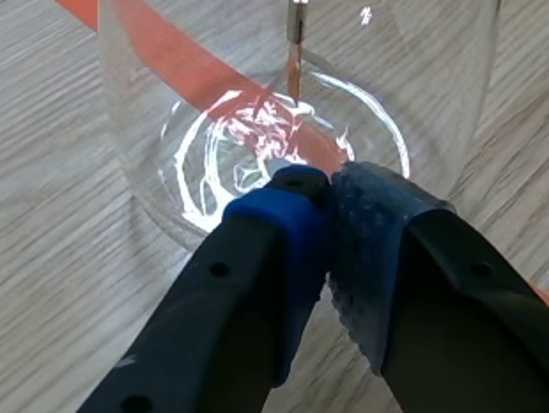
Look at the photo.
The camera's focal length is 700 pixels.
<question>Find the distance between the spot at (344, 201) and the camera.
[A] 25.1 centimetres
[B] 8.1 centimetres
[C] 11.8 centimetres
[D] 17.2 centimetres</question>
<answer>C</answer>
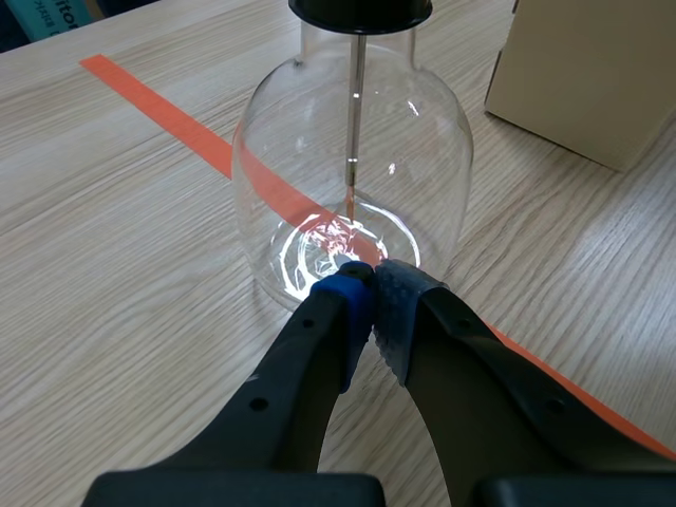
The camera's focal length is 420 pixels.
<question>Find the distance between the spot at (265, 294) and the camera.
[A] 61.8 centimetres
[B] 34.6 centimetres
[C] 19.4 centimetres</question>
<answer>C</answer>
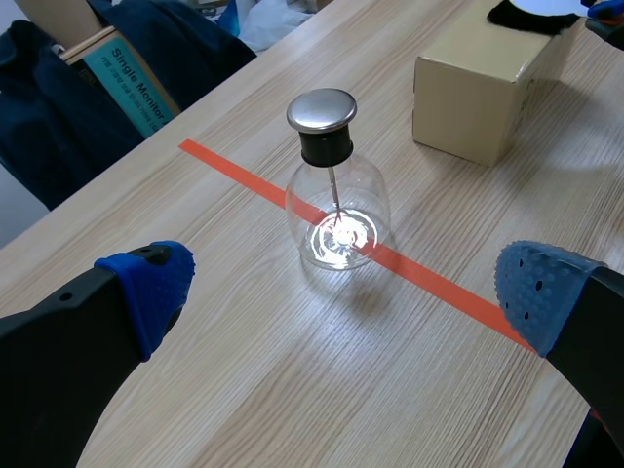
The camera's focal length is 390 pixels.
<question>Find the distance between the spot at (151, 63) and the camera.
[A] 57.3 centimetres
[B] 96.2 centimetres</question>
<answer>A</answer>
